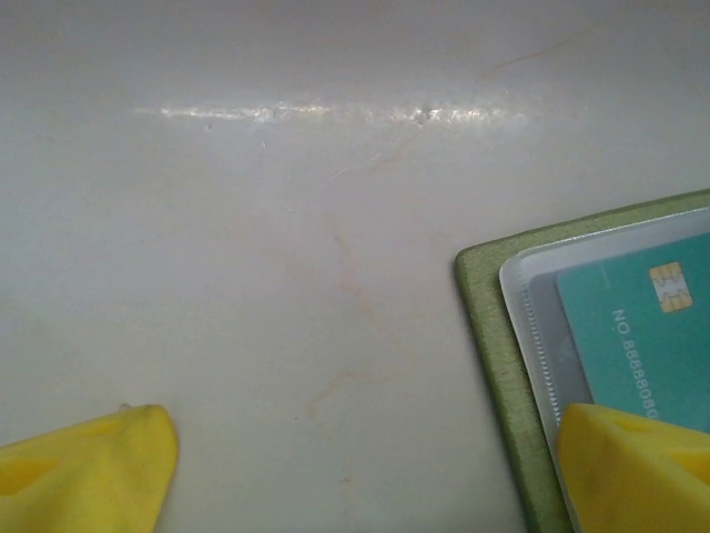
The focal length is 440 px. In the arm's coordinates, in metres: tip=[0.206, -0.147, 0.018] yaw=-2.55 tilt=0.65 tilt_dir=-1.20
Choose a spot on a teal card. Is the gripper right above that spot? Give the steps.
Teal card: at (637, 308)
Spot straight below the gripper: (359, 424)
Offset right in the image: about 0.066 m
Offset up in the image: about 0.025 m
Image right, in the arm's axes = (cos(yaw), sin(yaw)) = (cos(-2.55), sin(-2.55)) = (-0.830, -0.558)
Image up, in the arm's axes = (-sin(yaw), cos(yaw)) = (0.558, -0.830)
Move = offset right * image right + offset up * image up = 0.066 * (-0.830, -0.558) + 0.025 * (0.558, -0.830) = (-0.041, -0.058) m
New position = tip + move = (0.206, -0.147) + (-0.041, -0.058) = (0.165, -0.205) m
Distance to move = sqrt((-0.041)^2 + (-0.058)^2) = 0.071 m
Lined up (within 0.02 m)? 0.071 >= 0.02, so no
